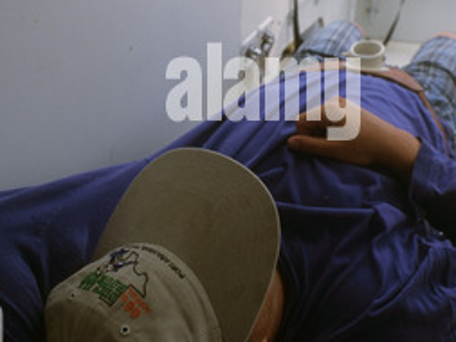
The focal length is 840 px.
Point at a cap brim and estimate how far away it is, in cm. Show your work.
Position in the image: (206, 231)
Edges: (152, 162), (262, 303)
Size in pixels = sqrt((262 - 152)^2 + (303 - 162)^2) = 179 px
Physical size: about 16.2 cm
Depth = focal length * physical size / size in pixels = 840 * 16.2 / 179 = 76.0 cm
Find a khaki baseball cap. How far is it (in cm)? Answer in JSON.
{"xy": [164, 308], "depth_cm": 69.0}
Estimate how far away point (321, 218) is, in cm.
86.9
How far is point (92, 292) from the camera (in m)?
0.685
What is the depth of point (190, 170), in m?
0.782
